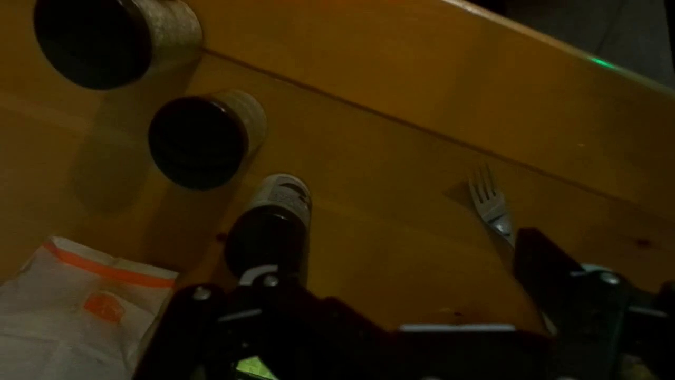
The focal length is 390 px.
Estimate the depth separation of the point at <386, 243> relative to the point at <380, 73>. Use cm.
Approximately 4.0 cm

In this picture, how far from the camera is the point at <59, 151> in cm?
Approximately 27.1 cm

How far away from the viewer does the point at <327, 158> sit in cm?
Approximately 28.0 cm

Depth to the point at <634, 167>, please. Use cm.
Approximately 28.8 cm

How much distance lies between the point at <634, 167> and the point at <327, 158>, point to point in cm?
Approximately 22.8 cm

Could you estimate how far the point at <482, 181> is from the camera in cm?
Approximately 28.7 cm

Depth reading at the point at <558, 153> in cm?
Approximately 28.3 cm

